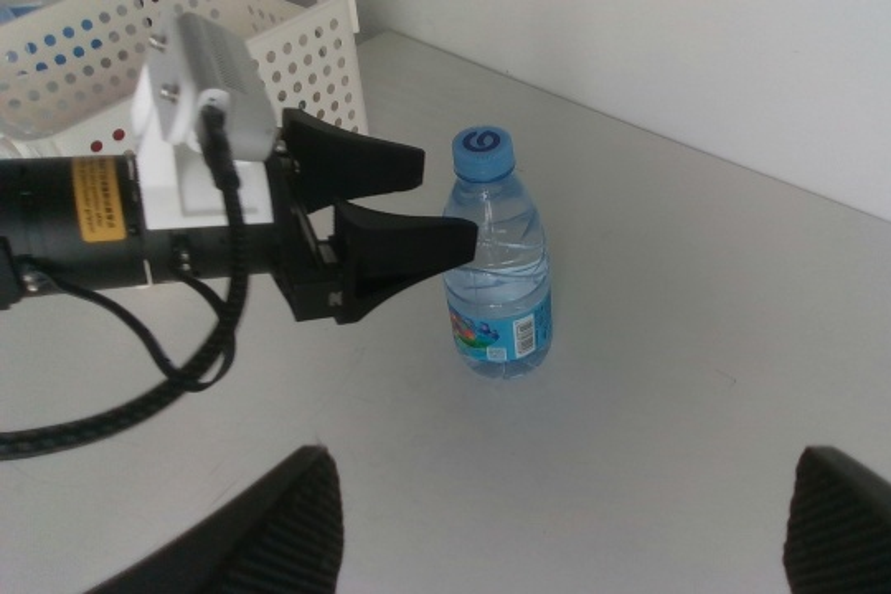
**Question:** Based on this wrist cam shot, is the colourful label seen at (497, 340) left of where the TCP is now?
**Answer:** Yes

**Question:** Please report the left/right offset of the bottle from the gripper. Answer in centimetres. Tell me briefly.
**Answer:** The off-center distance of the bottle from the gripper centerline is 2 centimeters left.

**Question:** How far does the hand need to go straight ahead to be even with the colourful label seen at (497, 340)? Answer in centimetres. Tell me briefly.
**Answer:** The axial distance from the jaws to the colourful label seen at (497, 340) is 31 centimeters.

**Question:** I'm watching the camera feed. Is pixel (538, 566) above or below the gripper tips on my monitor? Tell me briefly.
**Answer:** In the 2D image, pixel (538, 566) is below the gripper tips.

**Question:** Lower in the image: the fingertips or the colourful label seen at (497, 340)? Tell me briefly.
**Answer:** In the image, the fingertips appear lower than the colourful label seen at (497, 340).

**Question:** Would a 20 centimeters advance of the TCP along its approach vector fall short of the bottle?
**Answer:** Yes

